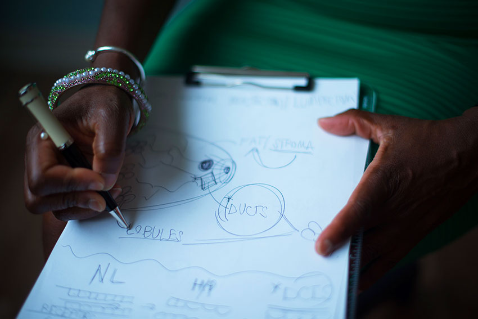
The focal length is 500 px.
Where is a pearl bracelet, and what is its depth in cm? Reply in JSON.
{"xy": [104, 80], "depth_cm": 38.6}
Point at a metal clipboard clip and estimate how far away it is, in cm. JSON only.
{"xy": [248, 77], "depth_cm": 46.1}
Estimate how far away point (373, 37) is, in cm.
46.6
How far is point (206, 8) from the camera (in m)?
0.519
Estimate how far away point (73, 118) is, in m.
0.366
